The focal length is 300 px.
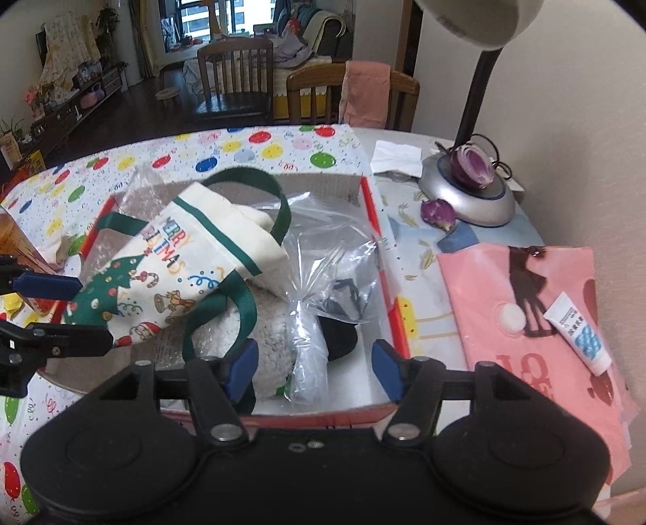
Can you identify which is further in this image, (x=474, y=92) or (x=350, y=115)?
(x=350, y=115)

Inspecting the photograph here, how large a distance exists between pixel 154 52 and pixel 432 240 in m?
4.953

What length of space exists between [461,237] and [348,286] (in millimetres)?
247

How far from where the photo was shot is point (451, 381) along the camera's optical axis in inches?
3.50

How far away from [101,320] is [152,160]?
441 mm

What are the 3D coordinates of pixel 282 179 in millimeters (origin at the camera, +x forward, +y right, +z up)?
(274, -34, 90)

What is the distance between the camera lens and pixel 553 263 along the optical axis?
298 mm

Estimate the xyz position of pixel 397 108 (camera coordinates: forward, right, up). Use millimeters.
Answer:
(885, 266, 566)

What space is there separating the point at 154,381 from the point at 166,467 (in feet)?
0.134

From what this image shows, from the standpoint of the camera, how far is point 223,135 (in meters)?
0.520

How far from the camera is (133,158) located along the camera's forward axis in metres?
0.490

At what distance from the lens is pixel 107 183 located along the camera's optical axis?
44.3cm

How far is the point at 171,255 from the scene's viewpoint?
0.607ft

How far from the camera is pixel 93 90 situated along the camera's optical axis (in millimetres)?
2315

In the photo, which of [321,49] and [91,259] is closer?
[91,259]

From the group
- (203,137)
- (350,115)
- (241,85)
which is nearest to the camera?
(203,137)

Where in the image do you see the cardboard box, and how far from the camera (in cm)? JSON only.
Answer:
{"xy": [368, 207], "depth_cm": 24.8}

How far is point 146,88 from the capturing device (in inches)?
115.71
